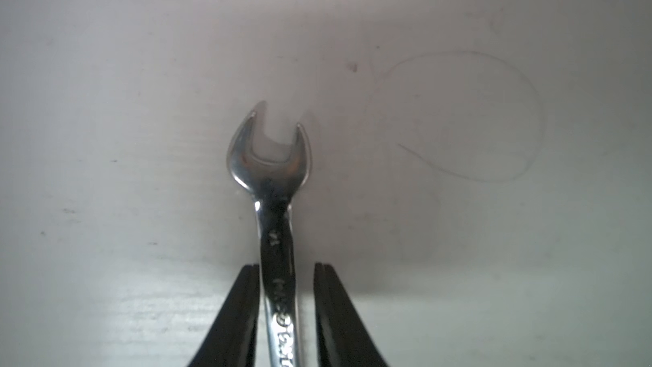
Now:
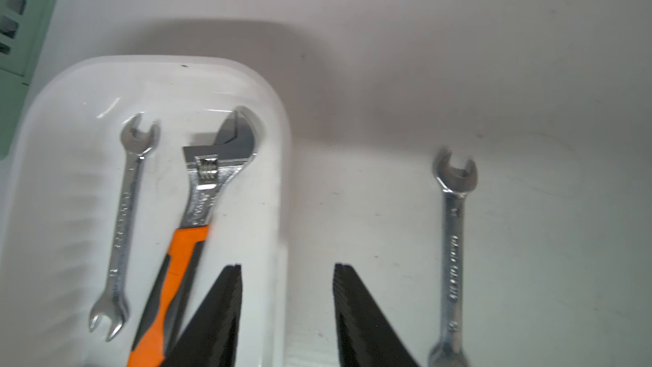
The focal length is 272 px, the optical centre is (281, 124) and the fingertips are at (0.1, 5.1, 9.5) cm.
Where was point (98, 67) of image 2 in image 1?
out of view
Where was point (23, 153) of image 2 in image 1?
out of view
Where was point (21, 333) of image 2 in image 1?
out of view
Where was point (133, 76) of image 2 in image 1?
out of view
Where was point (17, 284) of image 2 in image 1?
out of view
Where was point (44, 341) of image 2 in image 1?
out of view
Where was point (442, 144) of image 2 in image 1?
[259, 96]
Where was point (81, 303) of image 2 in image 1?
out of view
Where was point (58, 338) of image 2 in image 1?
out of view
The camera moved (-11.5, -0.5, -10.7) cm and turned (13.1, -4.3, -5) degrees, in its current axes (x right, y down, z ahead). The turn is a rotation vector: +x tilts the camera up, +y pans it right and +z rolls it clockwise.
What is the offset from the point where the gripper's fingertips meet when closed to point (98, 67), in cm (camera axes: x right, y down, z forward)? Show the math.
In image 1: out of view, so can't triangulate
Estimated depth ≈ 17.6 cm
Right of the camera ≈ -11.9 cm
Down from the camera ≈ -3.4 cm
Offset = (right, down, depth) - fingertips = (-11.9, -3.4, 17.6) - (0.1, 5.1, 9.5) = (-12.0, -8.5, 8.1) cm
Between the fingers? no
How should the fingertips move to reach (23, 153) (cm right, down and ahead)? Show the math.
In image 1: out of view, so can't triangulate
Estimated depth ≈ 16.8 cm
Right of the camera = (x - centre x) * depth / focal length = (23 - 281) * 16.8 / 272 = -15.9 cm
Down from the camera = (y - centre y) * depth / focal length = (153 - 124) * 16.8 / 272 = 1.8 cm
Offset = (right, down, depth) - fingertips = (-15.9, 1.8, 16.8) - (0.1, 5.1, 9.5) = (-16.0, -3.3, 7.3) cm
Between the fingers? no
